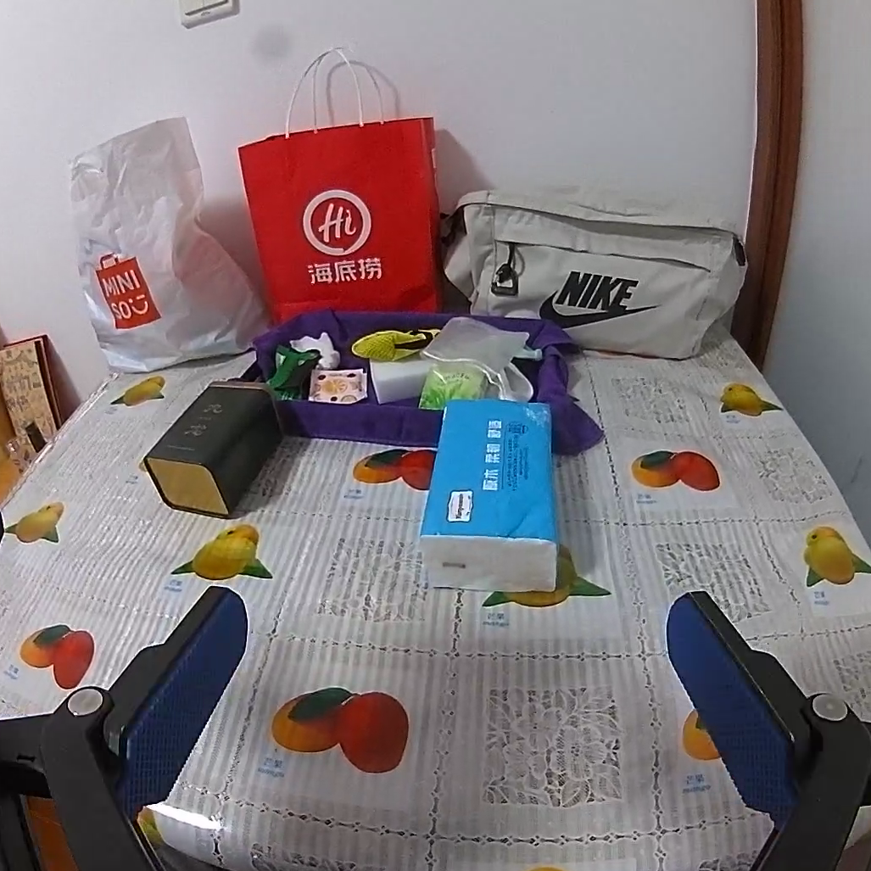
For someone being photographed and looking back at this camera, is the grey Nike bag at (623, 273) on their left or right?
Left
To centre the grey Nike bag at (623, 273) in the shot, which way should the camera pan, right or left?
Right
